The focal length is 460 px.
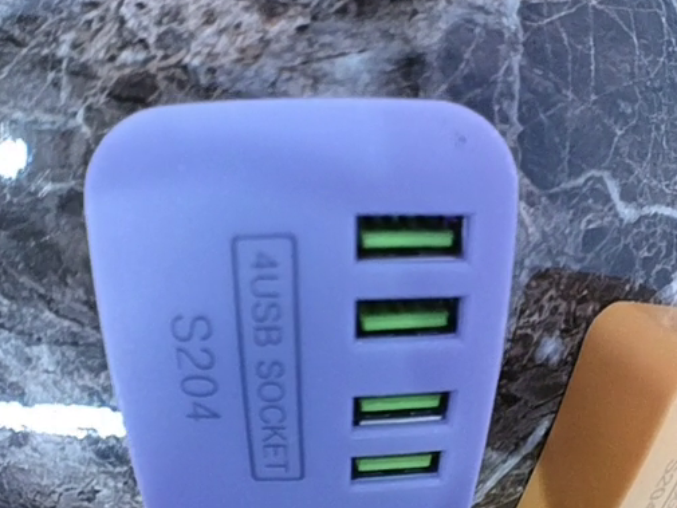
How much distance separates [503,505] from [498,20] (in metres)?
0.116

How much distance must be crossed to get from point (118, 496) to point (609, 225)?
128mm

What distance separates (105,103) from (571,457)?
0.121 m

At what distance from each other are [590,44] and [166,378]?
3.87 inches

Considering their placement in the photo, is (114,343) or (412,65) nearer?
(114,343)

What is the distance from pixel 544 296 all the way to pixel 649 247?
1.28 inches

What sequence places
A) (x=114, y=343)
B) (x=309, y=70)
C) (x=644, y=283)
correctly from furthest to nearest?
(x=644, y=283)
(x=309, y=70)
(x=114, y=343)

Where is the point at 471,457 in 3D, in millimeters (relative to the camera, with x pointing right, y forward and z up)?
(20, 60, -29)

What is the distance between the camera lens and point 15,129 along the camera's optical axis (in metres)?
0.068

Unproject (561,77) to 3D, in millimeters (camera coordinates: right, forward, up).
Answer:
(45, 80, 36)

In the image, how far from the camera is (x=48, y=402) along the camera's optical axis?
0.265ft

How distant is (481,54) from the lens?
0.077 metres

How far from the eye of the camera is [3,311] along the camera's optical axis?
0.075 metres

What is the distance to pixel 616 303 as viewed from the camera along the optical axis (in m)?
0.094

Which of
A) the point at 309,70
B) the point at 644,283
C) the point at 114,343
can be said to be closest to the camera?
the point at 114,343

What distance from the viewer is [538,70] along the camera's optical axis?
79 mm

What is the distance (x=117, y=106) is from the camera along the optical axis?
0.230 feet

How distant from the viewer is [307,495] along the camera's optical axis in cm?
5.8

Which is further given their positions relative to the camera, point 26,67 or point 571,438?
point 571,438

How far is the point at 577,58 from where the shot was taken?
80 mm

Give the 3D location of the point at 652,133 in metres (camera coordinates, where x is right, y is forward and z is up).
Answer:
(0.072, 0.086, 0.028)

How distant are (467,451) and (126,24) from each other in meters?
0.087

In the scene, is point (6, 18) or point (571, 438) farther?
point (571, 438)
